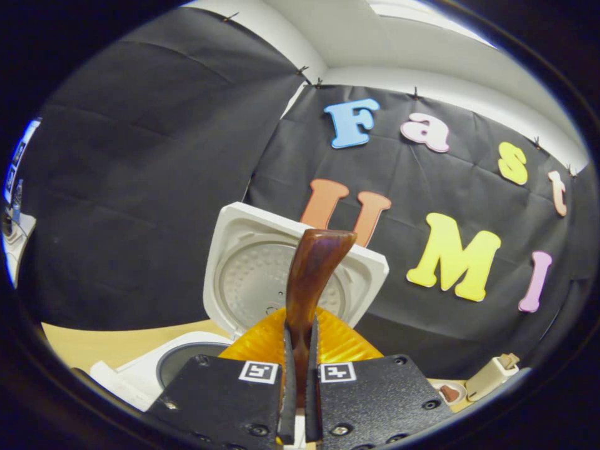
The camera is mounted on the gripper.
In the comparison between the open lid at (247, 275) and pixel (398, 204), the closer to the camera is the open lid at (247, 275).
In this photo, of the wooden spoon at (311, 275) and pixel (270, 109), the more distant one is pixel (270, 109).
The range from the camera to pixel (394, 270) is 62 centimeters.
Pixel (224, 294) sits 24 centimeters from the camera.
From the lens, pixel (383, 234) is about 67 centimeters away.
Measured from the camera, pixel (462, 215) is 58 centimeters away.
